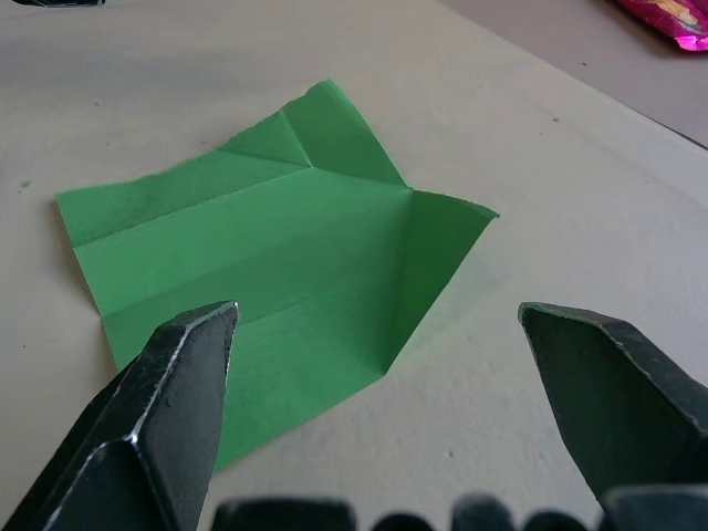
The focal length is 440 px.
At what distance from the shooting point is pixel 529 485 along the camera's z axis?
0.118m

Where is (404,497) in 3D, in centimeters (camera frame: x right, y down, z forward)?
(1.4, 6.5, 11.8)

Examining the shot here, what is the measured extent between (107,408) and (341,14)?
293mm

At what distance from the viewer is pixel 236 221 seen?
0.180 meters

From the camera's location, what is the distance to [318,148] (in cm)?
20.5

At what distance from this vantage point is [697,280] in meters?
0.160

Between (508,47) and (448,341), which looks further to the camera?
(508,47)

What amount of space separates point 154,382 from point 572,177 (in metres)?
0.190

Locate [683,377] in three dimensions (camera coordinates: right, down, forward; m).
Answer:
(0.049, 0.017, 0.064)

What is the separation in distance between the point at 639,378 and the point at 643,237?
5.21 inches

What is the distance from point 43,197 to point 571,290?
0.218m

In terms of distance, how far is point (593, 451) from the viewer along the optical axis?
0.250 ft

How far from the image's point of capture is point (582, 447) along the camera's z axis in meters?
0.080

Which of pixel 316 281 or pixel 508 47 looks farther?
pixel 508 47

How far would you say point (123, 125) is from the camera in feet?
0.710

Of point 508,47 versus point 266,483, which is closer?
point 266,483

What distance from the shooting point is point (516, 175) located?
0.641 feet

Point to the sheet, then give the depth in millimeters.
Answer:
(266,278), 166 millimeters
